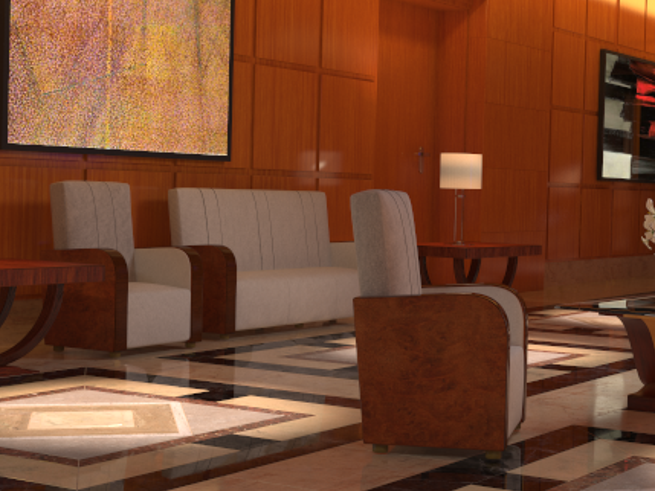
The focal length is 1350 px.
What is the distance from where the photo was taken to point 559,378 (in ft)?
23.0

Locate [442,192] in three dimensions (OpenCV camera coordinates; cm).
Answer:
(106, -49, 1253)

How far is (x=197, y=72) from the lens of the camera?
9254mm

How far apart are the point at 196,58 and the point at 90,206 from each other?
1702mm

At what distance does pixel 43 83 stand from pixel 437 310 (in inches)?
161

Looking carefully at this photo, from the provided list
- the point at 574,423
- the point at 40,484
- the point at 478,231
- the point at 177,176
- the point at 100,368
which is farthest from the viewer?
the point at 478,231

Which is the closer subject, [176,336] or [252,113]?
[176,336]

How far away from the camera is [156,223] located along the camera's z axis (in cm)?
908

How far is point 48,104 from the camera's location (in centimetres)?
821

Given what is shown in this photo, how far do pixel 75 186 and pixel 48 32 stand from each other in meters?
0.98

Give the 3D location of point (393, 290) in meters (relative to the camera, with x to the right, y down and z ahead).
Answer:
(0.24, 0.17, 5.01)

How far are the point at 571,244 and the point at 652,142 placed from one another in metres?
2.37

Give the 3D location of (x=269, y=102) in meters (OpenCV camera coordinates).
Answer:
(-0.42, -1.04, 9.98)

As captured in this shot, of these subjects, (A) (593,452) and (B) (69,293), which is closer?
(A) (593,452)

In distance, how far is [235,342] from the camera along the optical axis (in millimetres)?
8461

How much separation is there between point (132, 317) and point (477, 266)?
4.45 meters

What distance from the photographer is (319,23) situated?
10.5 m

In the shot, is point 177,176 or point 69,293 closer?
point 69,293

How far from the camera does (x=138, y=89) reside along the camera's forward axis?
347 inches

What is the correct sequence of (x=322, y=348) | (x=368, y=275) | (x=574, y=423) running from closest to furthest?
(x=368, y=275) < (x=574, y=423) < (x=322, y=348)

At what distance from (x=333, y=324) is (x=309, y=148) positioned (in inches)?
58.8

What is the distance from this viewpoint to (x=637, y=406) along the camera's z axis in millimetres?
6008

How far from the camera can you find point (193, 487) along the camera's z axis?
4413 millimetres
